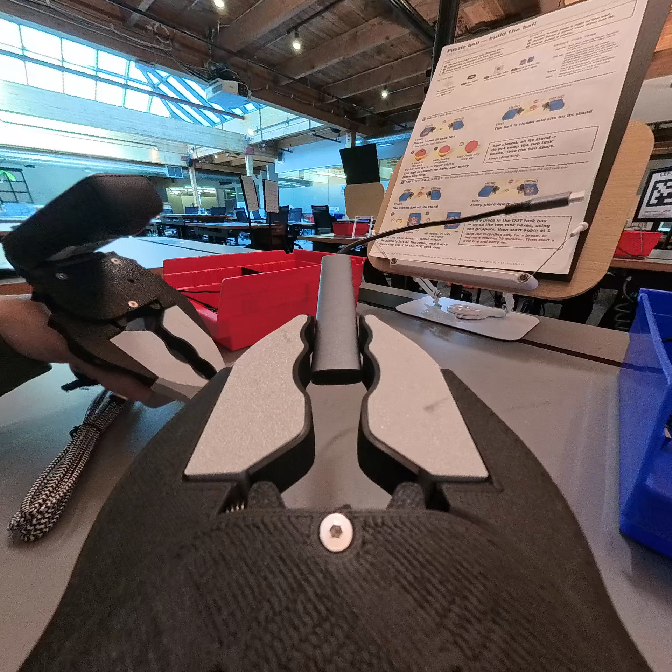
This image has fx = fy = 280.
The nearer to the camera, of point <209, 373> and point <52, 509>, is point <52, 509>.
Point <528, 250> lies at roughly 37.5 cm from the camera.
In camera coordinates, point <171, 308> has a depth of 24.1 cm.
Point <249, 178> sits 281.9 cm from the camera.
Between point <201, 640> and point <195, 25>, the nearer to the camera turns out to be point <201, 640>.
